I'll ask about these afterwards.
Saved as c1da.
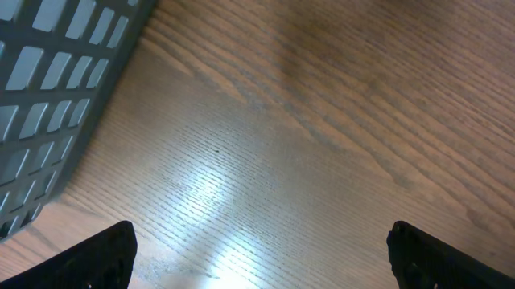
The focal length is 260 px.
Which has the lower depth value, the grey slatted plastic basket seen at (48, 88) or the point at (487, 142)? The grey slatted plastic basket seen at (48, 88)
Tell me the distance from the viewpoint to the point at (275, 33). 9.5 inches
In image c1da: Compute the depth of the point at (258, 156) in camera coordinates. 10.3 inches
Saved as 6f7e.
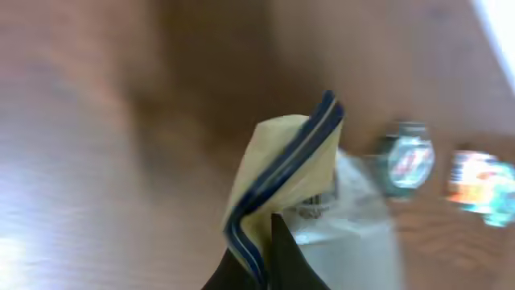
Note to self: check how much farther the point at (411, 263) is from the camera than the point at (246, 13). 6.9 inches
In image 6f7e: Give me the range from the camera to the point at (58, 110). 5.5 inches
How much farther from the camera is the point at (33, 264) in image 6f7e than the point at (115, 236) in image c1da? 2.2 inches
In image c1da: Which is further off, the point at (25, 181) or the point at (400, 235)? The point at (25, 181)
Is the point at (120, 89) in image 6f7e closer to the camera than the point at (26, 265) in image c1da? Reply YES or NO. YES
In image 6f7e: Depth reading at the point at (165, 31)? 6.5 inches
